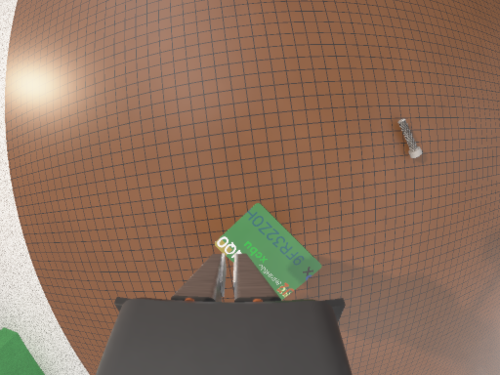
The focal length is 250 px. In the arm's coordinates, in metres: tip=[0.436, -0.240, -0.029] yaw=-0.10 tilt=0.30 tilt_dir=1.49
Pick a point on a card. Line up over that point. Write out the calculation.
Card: at (270, 250)
Going straight down, the gripper lands at: (234, 239)
Offset right in the picture ≈ 0.031 m
Offset up in the picture ≈ -0.012 m
Picture right, in the arm's axes = (cos(yaw), sin(yaw)) = (cos(-0.10), sin(-0.10)) = (0.995, -0.100)
Picture up, in the arm's axes = (-sin(yaw), cos(yaw)) = (0.100, 0.995)
Move = offset right × picture right + offset up × picture up = 0.031 × (0.995, -0.100) + (-0.012) × (0.100, 0.995) = (0.030, -0.015) m
Goal = tip + move = (0.436, -0.240) + (0.030, -0.015) = (0.466, -0.255) m
Length of the move = √(0.030² + (-0.015)²) = 0.034 m
Lined up to begin with (within 0.02 m)? 0.034 ≥ 0.02, so no
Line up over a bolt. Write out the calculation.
Bolt: at (408, 138)
Going straight down, the gripper lands at: (234, 239)
Offset right in the picture ≈ 0.156 m
Offset up in the picture ≈ 0.087 m
Picture right, in the arm's axes = (cos(yaw), sin(yaw)) = (cos(-0.10), sin(-0.10)) = (0.995, -0.100)
Picture up, in the arm's axes = (-sin(yaw), cos(yaw)) = (0.100, 0.995)
Move = offset right × picture right + offset up × picture up = 0.156 × (0.995, -0.100) + 0.087 × (0.100, 0.995) = (0.164, 0.071) m
Goal = tip + move = (0.436, -0.240) + (0.164, 0.071) = (0.600, -0.169) m
Length of the move = √(0.164² + 0.071²) = 0.179 m
Lined up to begin with (within 0.02 m)? 0.179 ≥ 0.02, so no
